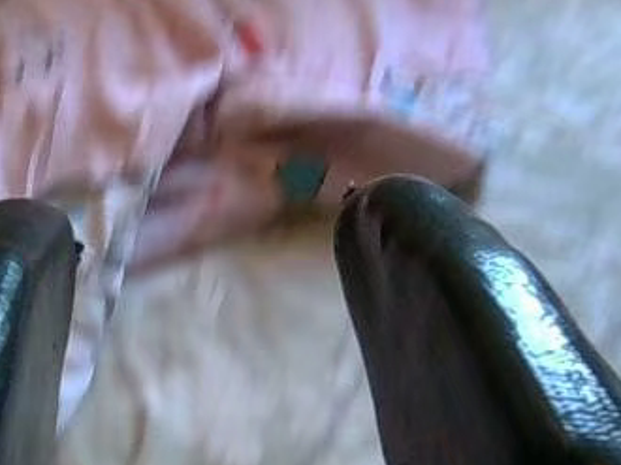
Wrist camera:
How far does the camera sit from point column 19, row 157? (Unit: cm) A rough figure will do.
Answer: 51 centimetres.
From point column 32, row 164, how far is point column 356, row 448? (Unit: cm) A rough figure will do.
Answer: 29 centimetres.
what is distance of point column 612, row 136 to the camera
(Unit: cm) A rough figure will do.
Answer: 82 centimetres.
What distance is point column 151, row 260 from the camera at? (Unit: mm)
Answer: 529 millimetres.
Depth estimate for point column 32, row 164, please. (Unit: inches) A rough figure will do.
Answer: 20 inches.
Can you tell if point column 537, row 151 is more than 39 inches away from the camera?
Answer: Nope.
